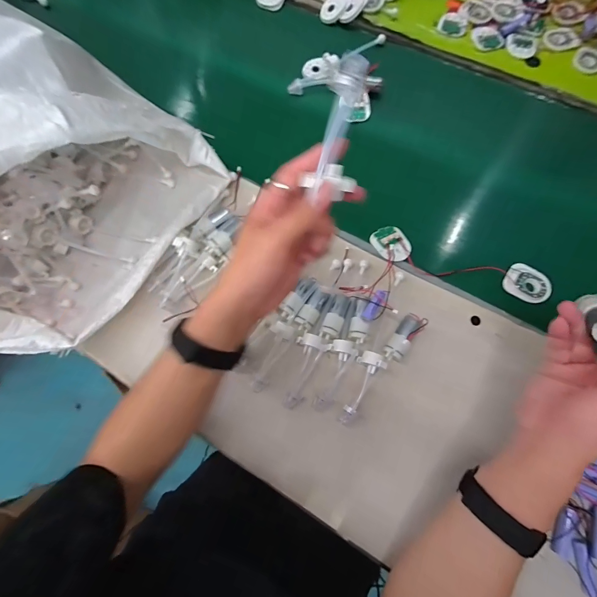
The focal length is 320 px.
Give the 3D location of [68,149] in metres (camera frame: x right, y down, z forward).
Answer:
(-0.349, -0.226, 0.486)

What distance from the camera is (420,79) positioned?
58.6 cm

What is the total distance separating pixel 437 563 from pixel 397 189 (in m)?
0.594

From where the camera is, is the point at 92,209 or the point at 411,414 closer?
the point at 411,414

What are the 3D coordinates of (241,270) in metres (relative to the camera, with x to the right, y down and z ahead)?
(-0.044, -0.022, 0.246)

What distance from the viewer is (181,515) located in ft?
1.575

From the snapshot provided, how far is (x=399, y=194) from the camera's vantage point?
2.148 ft

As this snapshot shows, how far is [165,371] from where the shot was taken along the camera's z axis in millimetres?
306

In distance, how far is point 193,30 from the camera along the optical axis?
1101mm

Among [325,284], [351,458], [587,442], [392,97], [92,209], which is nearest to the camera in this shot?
[587,442]

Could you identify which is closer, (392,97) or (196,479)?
(196,479)

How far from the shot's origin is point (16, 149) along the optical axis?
29.9 centimetres

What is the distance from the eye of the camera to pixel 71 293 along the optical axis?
477 millimetres

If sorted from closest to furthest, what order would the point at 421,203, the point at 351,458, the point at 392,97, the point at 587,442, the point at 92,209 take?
the point at 587,442 → the point at 351,458 → the point at 92,209 → the point at 392,97 → the point at 421,203

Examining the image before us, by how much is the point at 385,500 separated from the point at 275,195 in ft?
1.170

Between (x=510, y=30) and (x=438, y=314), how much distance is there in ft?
1.875

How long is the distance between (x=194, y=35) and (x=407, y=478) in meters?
1.443

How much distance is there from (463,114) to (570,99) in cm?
17.1

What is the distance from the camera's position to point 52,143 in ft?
1.039

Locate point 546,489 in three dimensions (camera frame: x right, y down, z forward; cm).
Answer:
(21.4, 16.4, 27.6)

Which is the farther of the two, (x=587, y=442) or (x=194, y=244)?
(x=194, y=244)

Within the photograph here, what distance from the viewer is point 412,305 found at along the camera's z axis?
438 millimetres

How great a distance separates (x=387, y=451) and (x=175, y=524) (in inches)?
13.21
